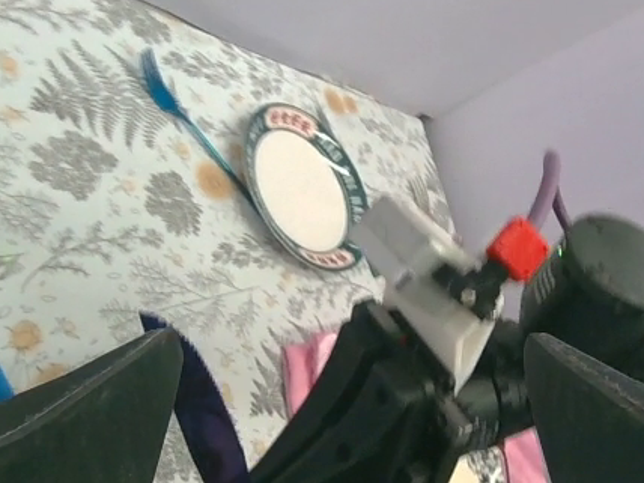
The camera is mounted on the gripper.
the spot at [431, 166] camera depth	0.98 metres
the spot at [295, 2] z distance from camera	0.67 metres
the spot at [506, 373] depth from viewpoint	0.28 metres
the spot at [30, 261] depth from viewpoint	0.42 metres
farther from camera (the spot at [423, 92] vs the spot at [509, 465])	The spot at [423, 92]
